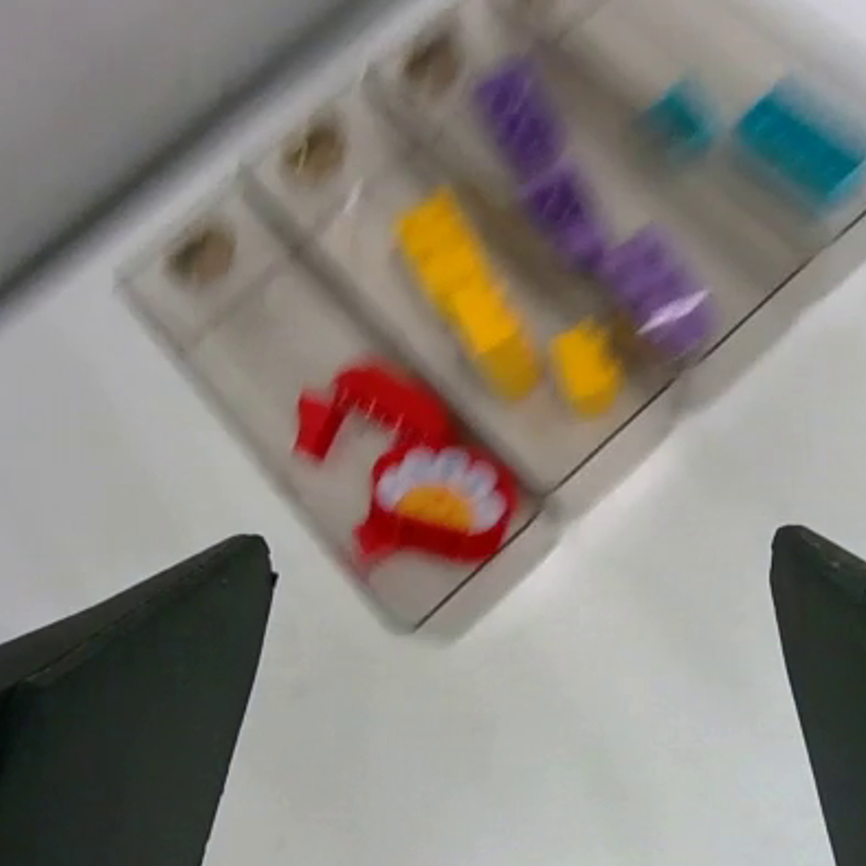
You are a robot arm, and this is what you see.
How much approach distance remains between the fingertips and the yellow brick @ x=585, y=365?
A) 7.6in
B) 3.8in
A

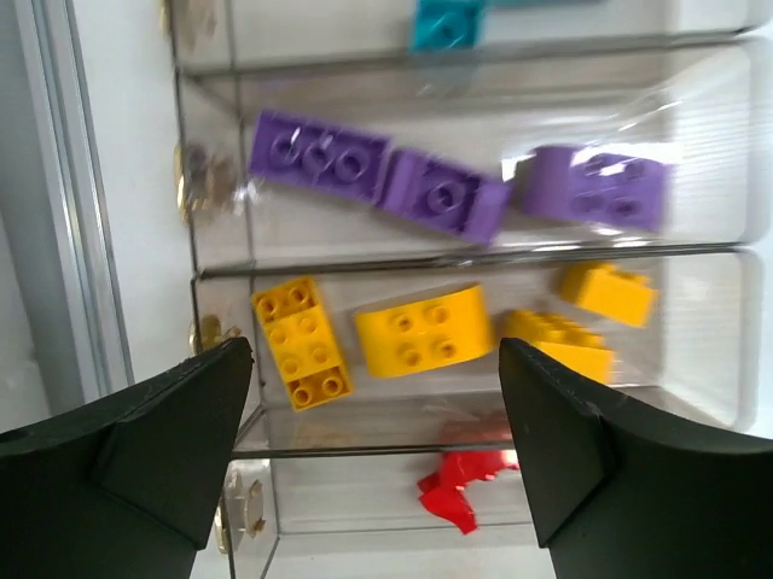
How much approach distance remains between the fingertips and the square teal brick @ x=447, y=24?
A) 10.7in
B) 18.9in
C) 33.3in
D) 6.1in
D

